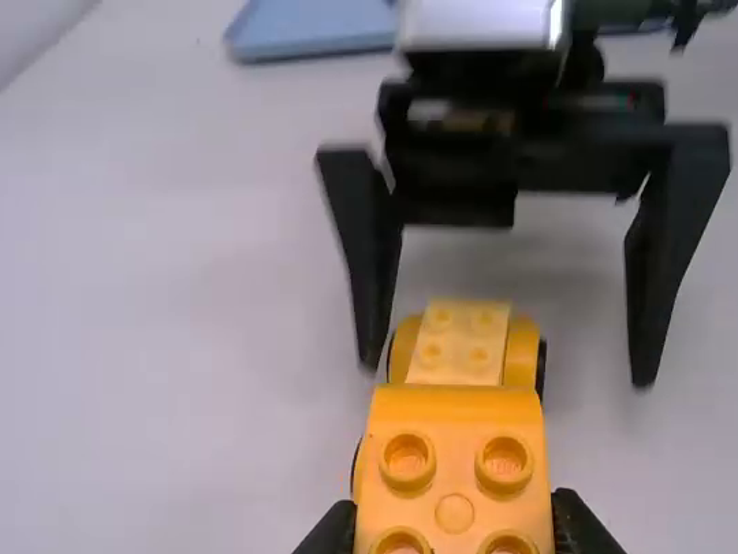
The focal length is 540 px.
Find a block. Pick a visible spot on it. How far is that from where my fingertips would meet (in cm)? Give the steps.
Where the fingertips would meet: pixel (444, 527), depth ≈ 9.5 cm
Block: pixel (457, 512), depth ≈ 8.6 cm
Forward = object depth − fingertip depth = 8.6 − 9.5 = -0.9 cm
Right of the fingertips ≈ 0.2 cm
Down from the fingertips ≈ -0.5 cm
Straight-line distance = √(forward² + right² + down²) = √((-0.9)² + 0.2² + (-0.5)²) = 1.0 cm
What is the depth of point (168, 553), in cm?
19.4
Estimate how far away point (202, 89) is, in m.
0.426
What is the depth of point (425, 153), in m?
0.202
